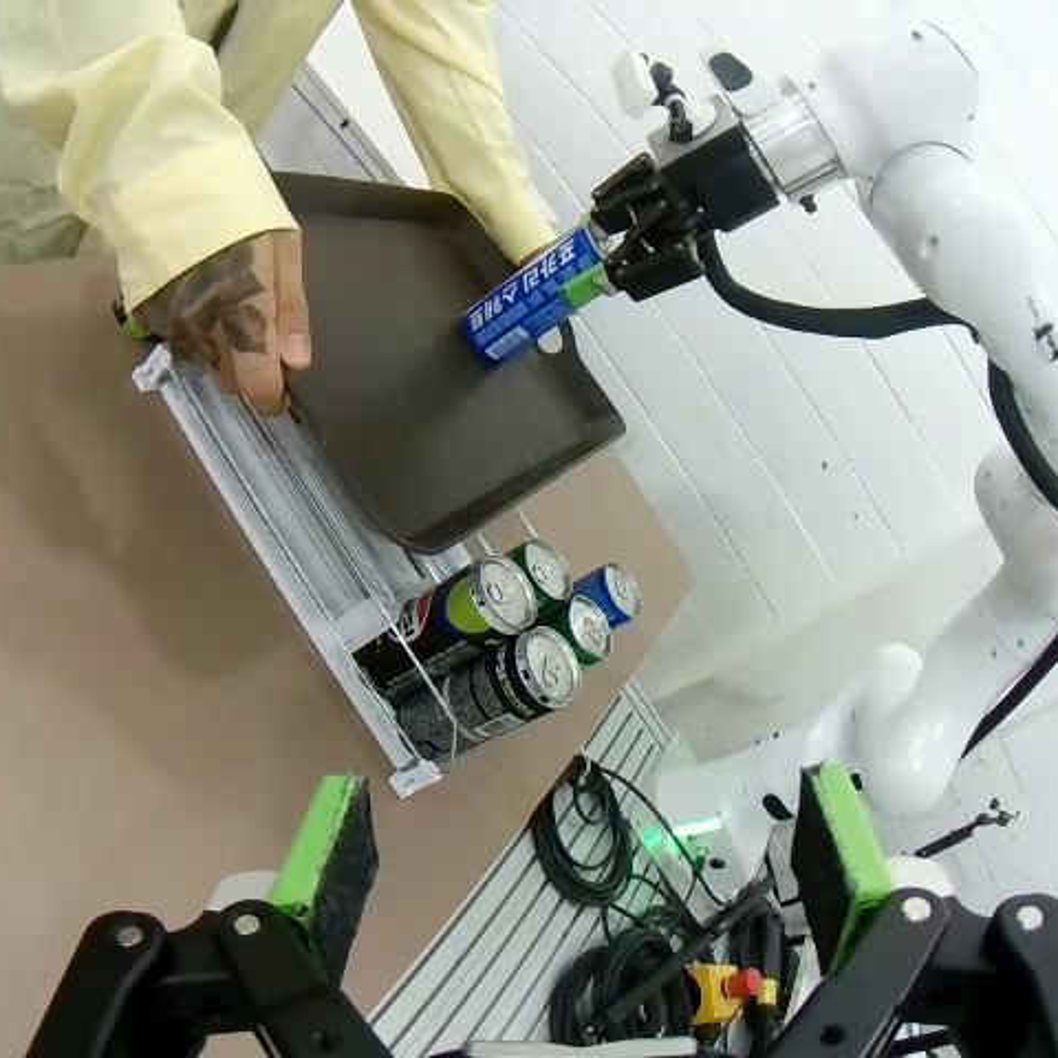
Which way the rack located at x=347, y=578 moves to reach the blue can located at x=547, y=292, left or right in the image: right.
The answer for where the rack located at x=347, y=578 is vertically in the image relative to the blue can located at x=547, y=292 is down.
